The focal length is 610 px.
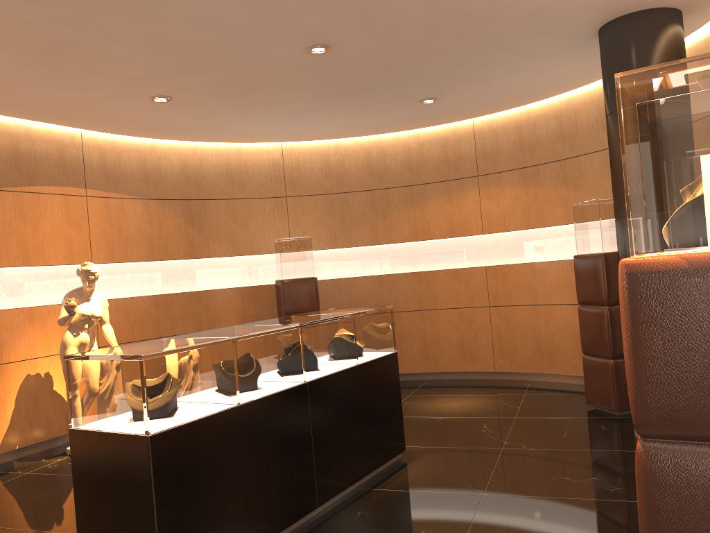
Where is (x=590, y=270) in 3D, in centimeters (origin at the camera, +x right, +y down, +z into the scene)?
(221, 4, 578)

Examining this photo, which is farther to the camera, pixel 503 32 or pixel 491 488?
pixel 503 32

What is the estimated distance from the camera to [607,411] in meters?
5.81

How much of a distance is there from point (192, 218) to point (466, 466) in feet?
15.5

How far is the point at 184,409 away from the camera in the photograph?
303cm

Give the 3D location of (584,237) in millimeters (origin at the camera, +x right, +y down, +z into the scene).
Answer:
(2201, -282, 5889)

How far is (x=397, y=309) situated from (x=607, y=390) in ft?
10.4

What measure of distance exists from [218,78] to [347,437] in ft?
10.7

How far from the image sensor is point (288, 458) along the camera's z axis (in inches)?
145

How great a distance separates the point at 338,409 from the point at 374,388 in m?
0.52

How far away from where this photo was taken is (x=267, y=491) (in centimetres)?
350

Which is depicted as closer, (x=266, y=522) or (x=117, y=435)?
(x=117, y=435)

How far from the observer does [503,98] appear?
690 centimetres

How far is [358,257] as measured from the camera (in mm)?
8319

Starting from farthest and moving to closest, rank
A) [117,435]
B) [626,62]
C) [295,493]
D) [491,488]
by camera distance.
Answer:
1. [626,62]
2. [491,488]
3. [295,493]
4. [117,435]

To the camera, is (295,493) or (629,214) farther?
(295,493)

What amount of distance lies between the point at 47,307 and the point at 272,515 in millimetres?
3964

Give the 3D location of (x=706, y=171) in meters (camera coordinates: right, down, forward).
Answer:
(0.90, -0.24, 1.57)

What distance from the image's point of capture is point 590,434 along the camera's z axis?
5.15m

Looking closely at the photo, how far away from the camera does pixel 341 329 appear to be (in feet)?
14.1

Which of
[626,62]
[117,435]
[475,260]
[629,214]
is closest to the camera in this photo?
[629,214]

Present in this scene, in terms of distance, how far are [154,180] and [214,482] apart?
5.08m

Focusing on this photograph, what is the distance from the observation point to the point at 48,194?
6.38m
